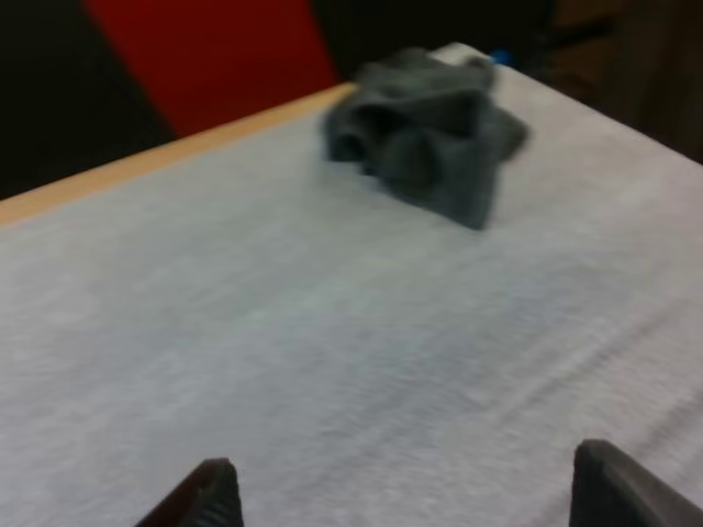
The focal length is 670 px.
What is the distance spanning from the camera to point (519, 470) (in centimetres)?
39.3

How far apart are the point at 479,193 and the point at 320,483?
275 millimetres

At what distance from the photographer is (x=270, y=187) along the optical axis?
559mm

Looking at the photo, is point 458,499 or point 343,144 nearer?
point 458,499

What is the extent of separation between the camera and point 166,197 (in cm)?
55.1

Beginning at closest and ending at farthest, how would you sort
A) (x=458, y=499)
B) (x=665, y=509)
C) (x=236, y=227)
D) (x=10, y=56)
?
1. (x=665, y=509)
2. (x=458, y=499)
3. (x=236, y=227)
4. (x=10, y=56)

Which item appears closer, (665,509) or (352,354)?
(665,509)

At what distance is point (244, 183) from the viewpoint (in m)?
0.561

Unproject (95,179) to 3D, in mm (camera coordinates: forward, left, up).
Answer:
(572, 230, 82)

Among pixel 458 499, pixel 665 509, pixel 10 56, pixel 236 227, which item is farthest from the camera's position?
pixel 10 56

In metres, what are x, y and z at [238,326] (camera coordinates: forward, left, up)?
(0.463, 0.088, -0.035)

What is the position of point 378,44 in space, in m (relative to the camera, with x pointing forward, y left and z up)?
(1.038, -0.020, 0.357)

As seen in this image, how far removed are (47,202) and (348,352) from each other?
0.290m

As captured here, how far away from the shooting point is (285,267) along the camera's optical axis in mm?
499

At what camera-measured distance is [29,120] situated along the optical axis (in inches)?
34.12

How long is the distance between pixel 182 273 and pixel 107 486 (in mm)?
164

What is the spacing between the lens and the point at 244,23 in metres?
0.923

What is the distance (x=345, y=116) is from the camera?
0.588 m

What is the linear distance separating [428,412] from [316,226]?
0.183 m

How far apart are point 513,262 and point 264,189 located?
0.212 metres

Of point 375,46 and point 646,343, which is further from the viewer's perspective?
point 375,46

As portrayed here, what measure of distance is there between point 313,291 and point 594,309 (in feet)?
0.653

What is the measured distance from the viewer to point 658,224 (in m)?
0.527
